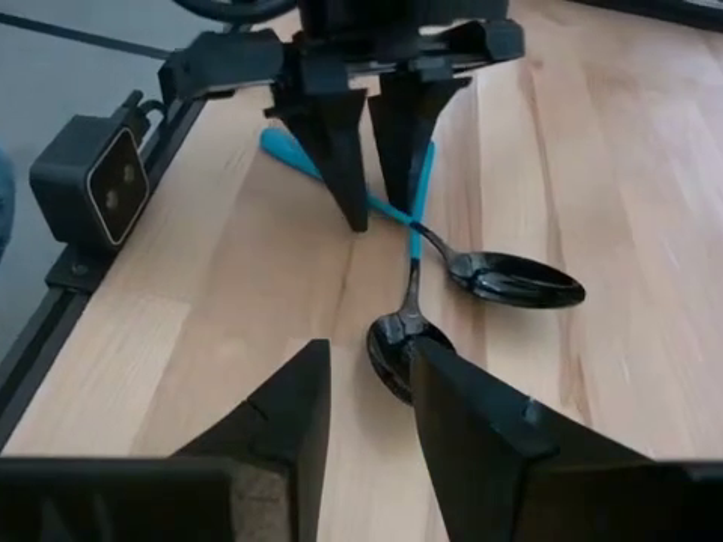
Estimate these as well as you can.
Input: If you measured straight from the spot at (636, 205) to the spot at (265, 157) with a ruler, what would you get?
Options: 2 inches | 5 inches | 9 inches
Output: 9 inches
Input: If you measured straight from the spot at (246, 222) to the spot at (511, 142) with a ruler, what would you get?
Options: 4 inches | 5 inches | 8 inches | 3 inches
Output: 8 inches
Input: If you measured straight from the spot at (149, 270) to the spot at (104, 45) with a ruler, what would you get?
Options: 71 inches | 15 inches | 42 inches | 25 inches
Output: 71 inches
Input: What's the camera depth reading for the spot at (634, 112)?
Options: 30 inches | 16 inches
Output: 16 inches
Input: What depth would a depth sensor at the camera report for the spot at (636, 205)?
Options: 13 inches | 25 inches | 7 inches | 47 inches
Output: 13 inches
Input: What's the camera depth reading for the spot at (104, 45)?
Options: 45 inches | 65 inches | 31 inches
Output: 65 inches
